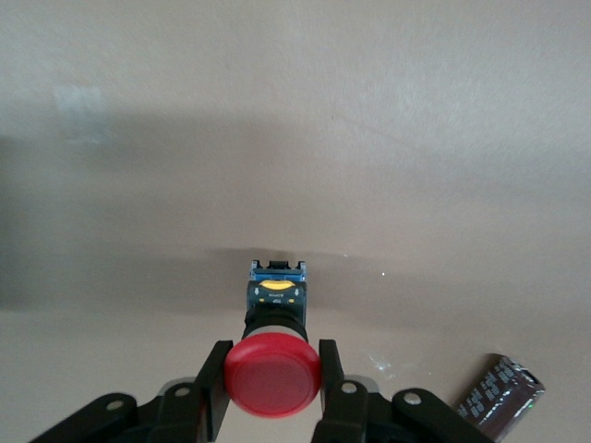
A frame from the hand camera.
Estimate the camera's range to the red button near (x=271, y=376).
Roughly 5.1 in.
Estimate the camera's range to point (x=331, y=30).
Roughly 7.4 in.
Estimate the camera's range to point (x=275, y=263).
Roughly 7.7 in.
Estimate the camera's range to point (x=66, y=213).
Roughly 8.4 in.
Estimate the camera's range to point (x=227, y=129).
Roughly 7.9 in.
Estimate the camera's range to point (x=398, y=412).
Roughly 4.1 in.
